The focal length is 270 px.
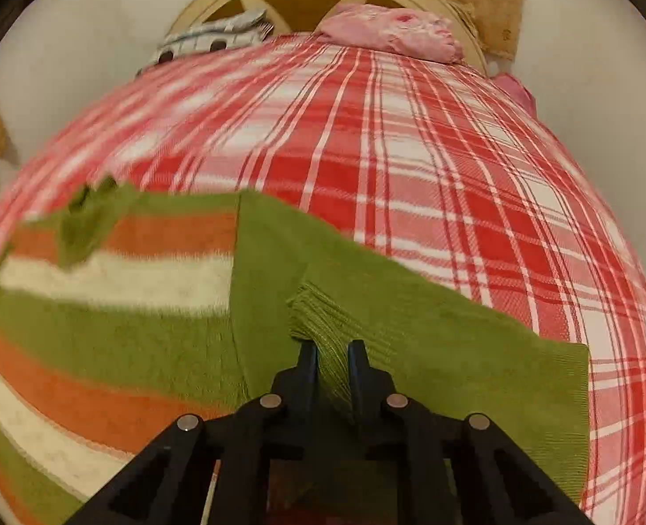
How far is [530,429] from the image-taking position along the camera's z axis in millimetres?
105

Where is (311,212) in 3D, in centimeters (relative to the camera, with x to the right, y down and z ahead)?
(-0.9, -3.8, 20.6)

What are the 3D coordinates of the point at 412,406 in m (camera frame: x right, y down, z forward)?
(0.028, 0.044, 0.072)

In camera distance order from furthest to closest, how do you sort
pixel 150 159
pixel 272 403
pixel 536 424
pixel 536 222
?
pixel 150 159
pixel 536 222
pixel 536 424
pixel 272 403

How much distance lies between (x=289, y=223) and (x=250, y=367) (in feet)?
0.338

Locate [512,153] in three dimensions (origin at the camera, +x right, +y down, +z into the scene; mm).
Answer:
(278, -167, 307)

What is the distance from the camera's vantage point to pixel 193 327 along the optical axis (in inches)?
5.72

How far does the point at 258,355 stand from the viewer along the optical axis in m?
0.136

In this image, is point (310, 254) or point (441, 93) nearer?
point (310, 254)

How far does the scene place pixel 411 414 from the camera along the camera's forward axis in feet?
0.224

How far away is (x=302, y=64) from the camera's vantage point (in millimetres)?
535

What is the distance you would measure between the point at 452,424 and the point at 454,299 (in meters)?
0.108

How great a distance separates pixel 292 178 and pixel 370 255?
105 millimetres

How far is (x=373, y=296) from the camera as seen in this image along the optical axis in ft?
0.523

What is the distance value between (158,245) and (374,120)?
0.953 feet

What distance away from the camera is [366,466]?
0.335 ft

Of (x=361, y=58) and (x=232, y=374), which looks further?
(x=361, y=58)

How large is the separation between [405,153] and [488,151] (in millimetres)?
142

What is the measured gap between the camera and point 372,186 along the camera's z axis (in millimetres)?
228

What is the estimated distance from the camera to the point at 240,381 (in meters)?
0.128

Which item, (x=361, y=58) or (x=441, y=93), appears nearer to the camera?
(x=441, y=93)

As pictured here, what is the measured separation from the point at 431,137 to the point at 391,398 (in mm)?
325

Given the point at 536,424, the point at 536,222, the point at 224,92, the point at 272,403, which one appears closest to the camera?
the point at 272,403
